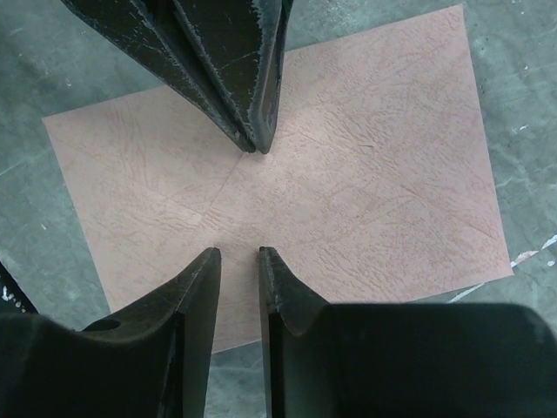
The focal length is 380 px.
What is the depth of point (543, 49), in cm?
14.6
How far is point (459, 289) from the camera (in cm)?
15.8
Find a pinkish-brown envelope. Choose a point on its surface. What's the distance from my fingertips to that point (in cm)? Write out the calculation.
Where the fingertips would meet: at (238, 254), depth ≈ 14.9 cm
Pinkish-brown envelope: at (367, 199), depth ≈ 15.1 cm
Ahead = object depth - fingertip depth = 15.1 - 14.9 = 0.2 cm
Right of the fingertips ≈ 5.2 cm
Down from the fingertips ≈ -2.2 cm
Distance = sqrt(ahead^2 + right^2 + down^2) = sqrt(0.2^2 + 5.2^2 + (-2.2)^2) = 5.6 cm
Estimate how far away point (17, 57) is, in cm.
14.3
